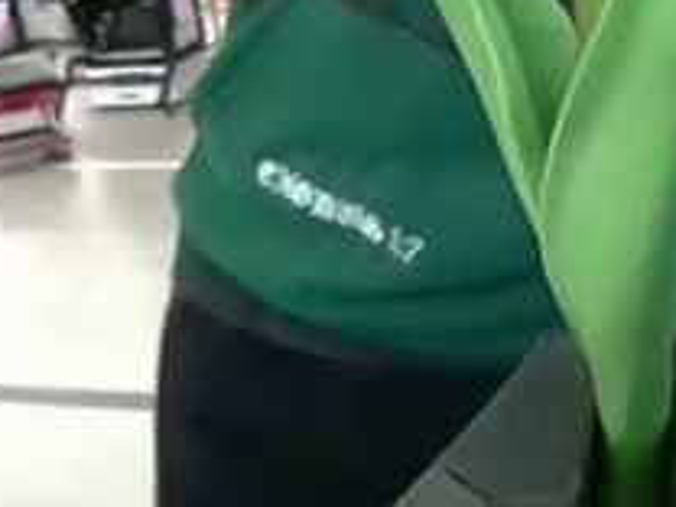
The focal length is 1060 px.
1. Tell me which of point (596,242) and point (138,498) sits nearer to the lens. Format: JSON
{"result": "point (596,242)"}
